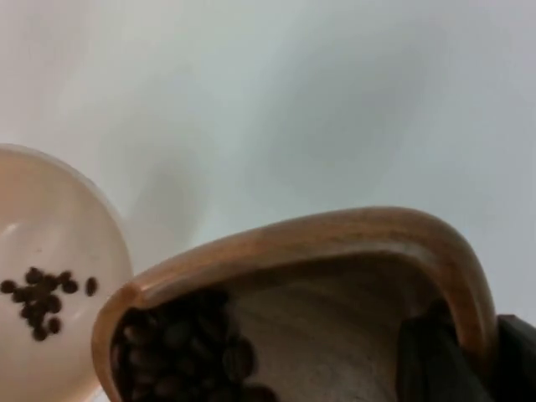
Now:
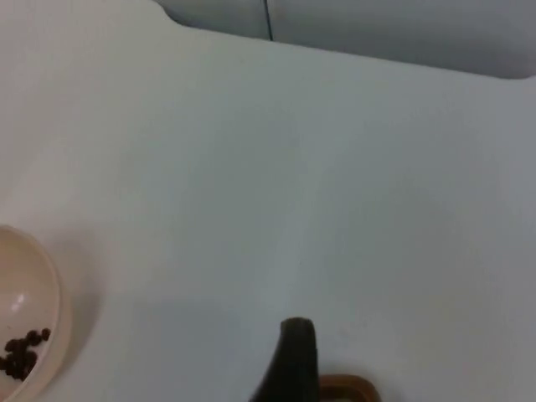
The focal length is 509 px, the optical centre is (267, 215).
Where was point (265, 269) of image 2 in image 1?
[309, 132]
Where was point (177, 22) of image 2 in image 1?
out of view
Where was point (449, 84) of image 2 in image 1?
out of view
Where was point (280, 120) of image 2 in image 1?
out of view
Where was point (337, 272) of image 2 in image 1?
[385, 146]
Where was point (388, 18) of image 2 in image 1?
out of view
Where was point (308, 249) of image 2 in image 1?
[358, 115]
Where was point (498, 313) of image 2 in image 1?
out of view
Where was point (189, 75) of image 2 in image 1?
out of view
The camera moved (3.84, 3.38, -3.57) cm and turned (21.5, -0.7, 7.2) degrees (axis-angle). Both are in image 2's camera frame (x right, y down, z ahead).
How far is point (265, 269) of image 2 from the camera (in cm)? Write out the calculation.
Match in image 1: (309, 132)
Lens distortion: small
Without the rotation = (309, 132) rotated by (-21.5, 0.7, -7.2) degrees = (317, 320)
Shift in x = 317 − 265 = 52 px
Pixels from centre = 317 − 267 = 50 px
Depth = (focal length × move right − pixels from centre × move ahead) / shift = (509 × 3.84 − 50 × (-3.57)) / 52 = (1954.56 − (-178.5)) / 52 = 2133.06 / 52 = 41.0 cm
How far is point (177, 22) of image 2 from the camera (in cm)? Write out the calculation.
Match in image 1: out of view, so can't triangulate
Estimated depth ≈ 57.5 cm
